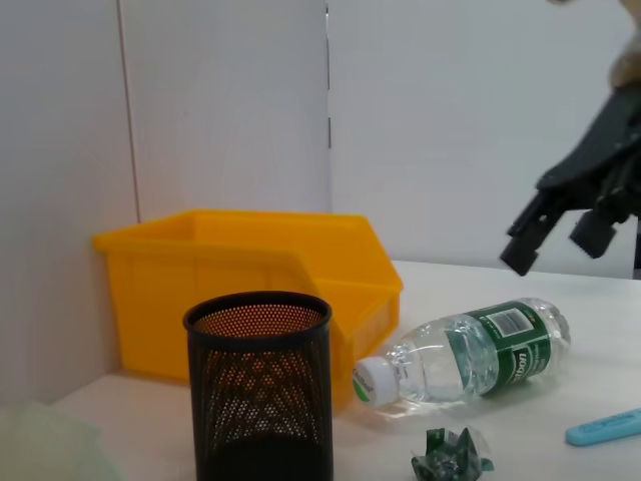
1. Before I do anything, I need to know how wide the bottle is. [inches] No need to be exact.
2in
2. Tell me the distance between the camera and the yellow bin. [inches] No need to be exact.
18in
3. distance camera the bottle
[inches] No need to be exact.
17in
